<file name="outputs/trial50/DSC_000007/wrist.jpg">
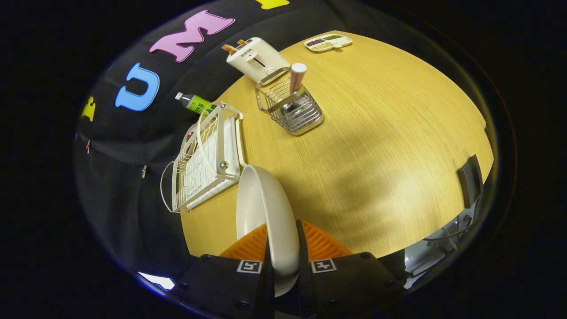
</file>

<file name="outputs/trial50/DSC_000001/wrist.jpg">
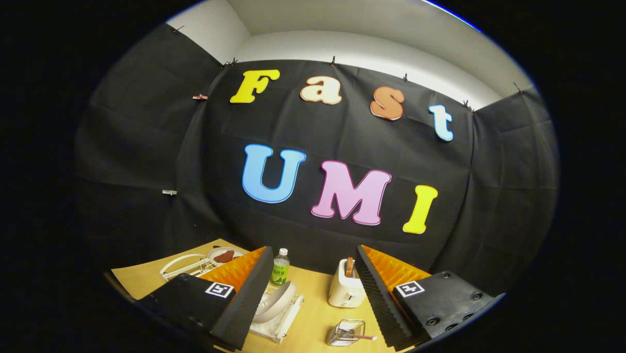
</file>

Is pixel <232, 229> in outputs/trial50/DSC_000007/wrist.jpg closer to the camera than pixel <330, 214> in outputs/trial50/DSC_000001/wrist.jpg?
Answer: Yes
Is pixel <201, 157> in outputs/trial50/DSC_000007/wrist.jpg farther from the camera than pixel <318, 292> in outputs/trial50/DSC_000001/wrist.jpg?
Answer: No
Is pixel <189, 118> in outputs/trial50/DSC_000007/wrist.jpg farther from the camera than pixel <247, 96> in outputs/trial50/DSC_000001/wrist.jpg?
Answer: No
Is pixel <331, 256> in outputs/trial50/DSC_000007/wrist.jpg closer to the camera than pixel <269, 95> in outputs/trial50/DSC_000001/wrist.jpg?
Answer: Yes
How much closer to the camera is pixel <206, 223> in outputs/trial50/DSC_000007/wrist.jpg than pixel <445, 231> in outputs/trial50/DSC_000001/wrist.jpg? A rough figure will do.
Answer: 39 cm
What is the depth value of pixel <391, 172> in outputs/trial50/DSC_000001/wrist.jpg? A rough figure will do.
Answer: Approx. 81 cm
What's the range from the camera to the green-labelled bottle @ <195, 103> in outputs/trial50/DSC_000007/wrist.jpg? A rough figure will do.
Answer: Approx. 37 cm
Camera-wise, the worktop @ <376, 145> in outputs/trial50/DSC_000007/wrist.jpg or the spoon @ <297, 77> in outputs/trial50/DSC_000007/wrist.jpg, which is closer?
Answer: The spoon
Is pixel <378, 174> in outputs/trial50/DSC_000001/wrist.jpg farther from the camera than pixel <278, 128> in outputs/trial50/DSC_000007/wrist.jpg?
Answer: Yes
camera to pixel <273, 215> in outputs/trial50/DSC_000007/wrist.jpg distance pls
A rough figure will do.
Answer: Approx. 10 cm
